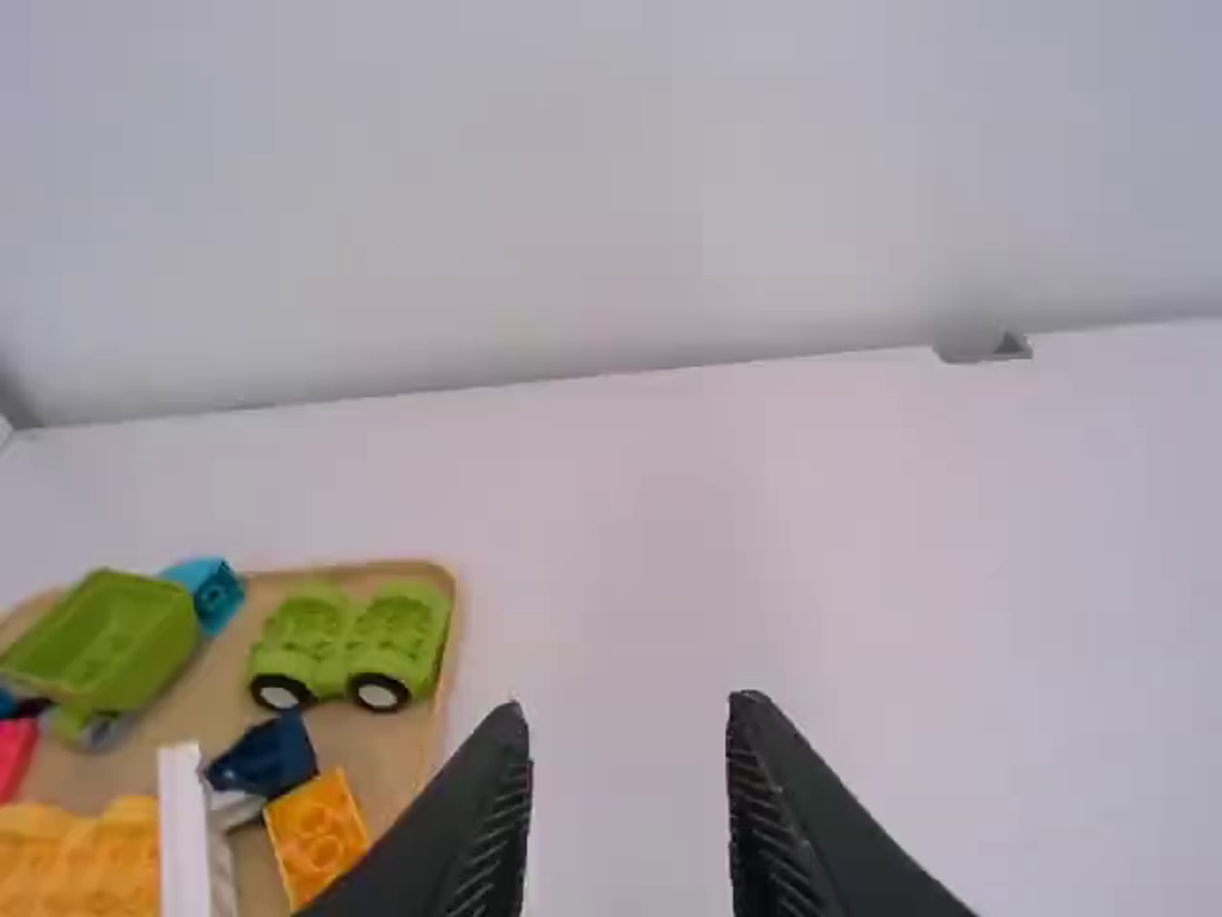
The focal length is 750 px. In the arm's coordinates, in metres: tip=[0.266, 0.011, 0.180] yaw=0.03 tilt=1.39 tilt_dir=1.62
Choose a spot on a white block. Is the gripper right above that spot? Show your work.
White block: at (193, 822)
Going straight down, the gripper lands: below the image
Gap right in the image ≈ -0.180 m
Gap up in the image ≈ 0.086 m
Image right, in the arm's axes = (cos(yaw), sin(yaw)) = (cos(0.03), sin(0.03)) = (1.000, 0.030)
Image up, in the arm's axes = (-sin(yaw), cos(yaw)) = (-0.030, 1.000)
Move = gap right · image right + gap up · image up = -0.180 · (1.000, 0.030) + 0.086 · (-0.030, 1.000) = (-0.183, 0.081) m
New position = tip + move = (0.266, 0.011) + (-0.183, 0.081) = (0.083, 0.092) m
Distance to move = √((-0.183)² + 0.081²) = 0.200 m
Lined up (within 0.02 m)? 0.200 ≥ 0.02, so no
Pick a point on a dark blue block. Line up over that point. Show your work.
Dark blue block: at (270, 757)
Going straight down, the gripper lands: below the image
Gap right in the image ≈ -0.168 m
Gap up in the image ≈ 0.118 m
Image right, in the arm's axes = (cos(yaw), sin(yaw)) = (cos(0.03), sin(0.03)) = (1.000, 0.030)
Image up, in the arm's axes = (-sin(yaw), cos(yaw)) = (-0.030, 1.000)
Move = gap right · image right + gap up · image up = -0.168 · (1.000, 0.030) + 0.118 · (-0.030, 1.000) = (-0.172, 0.113) m
New position = tip + move = (0.266, 0.011) + (-0.172, 0.113) = (0.094, 0.124) m
Distance to move = √((-0.172)² + 0.113²) = 0.206 m
Lined up before moving (within 0.02 m)? 0.206 ≥ 0.02, so no
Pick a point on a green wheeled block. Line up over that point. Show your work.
Green wheeled block: at (354, 648)
Going straight down, the gripper lands: below the image
Gap right in the image ≈ -0.152 m
Gap up in the image ≈ 0.180 m
Image right, in the arm's axes = (cos(yaw), sin(yaw)) = (cos(0.03), sin(0.03)) = (1.000, 0.030)
Image up, in the arm's axes = (-sin(yaw), cos(yaw)) = (-0.030, 1.000)
Move = gap right · image right + gap up · image up = -0.152 · (1.000, 0.030) + 0.180 · (-0.030, 1.000) = (-0.157, 0.175) m
New position = tip + move = (0.266, 0.011) + (-0.157, 0.175) = (0.109, 0.186) m
Distance to move = √((-0.157)² + 0.175²) = 0.235 m
Lined up before moving (within 0.02 m)? 0.235 ≥ 0.02, so no
